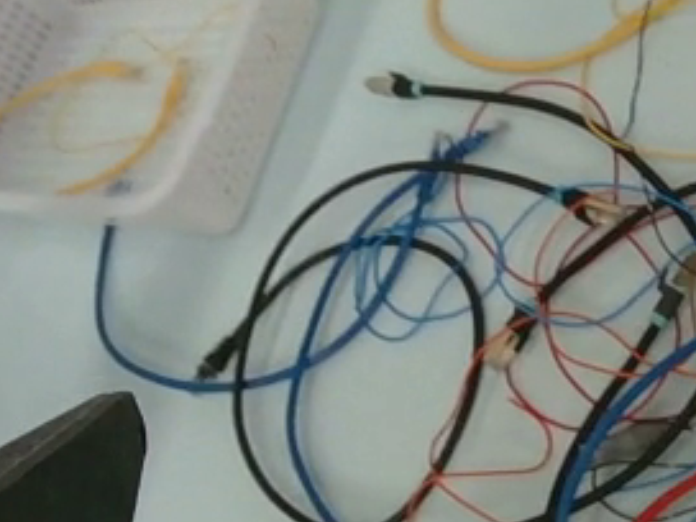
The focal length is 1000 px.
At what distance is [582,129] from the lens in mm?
587

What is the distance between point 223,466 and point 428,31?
1.042 feet

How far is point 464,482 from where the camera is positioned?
0.528 meters

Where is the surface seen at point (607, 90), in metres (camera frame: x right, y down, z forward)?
(0.155, -0.101, 0.590)

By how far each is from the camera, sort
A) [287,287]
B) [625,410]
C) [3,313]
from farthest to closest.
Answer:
[3,313] > [287,287] > [625,410]

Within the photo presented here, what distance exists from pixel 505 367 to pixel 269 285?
0.186 m

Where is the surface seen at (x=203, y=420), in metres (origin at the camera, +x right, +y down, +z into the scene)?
(-0.090, 0.101, 0.638)

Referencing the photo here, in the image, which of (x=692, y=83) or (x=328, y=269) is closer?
(x=692, y=83)

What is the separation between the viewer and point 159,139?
2.507ft

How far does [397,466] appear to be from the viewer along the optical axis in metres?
0.553

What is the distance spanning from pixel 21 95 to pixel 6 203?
22.7cm

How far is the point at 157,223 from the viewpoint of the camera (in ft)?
2.164

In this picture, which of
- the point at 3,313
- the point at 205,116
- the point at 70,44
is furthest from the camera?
the point at 70,44

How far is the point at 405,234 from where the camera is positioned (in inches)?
24.05

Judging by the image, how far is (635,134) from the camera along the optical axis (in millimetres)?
568

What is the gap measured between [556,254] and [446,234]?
0.244 ft

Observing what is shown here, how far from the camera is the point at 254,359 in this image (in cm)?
63.8

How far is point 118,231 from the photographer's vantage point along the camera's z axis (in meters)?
0.756

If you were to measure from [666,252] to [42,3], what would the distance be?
0.597 metres

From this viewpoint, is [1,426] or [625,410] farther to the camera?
[1,426]

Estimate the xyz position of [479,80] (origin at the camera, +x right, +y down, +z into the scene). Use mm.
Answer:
(85, -115, 643)

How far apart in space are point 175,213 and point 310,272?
91 mm

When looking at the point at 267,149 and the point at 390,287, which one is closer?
the point at 390,287
